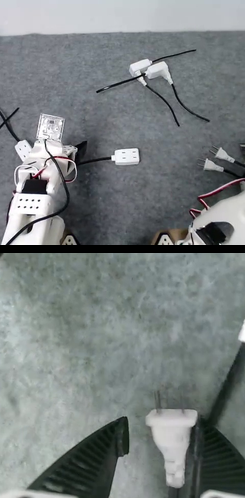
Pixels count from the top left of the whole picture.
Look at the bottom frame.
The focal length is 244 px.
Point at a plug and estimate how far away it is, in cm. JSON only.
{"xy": [172, 433], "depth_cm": 12.9}
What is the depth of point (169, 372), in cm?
13.1
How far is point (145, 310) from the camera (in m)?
0.13
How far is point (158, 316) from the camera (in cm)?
12.8
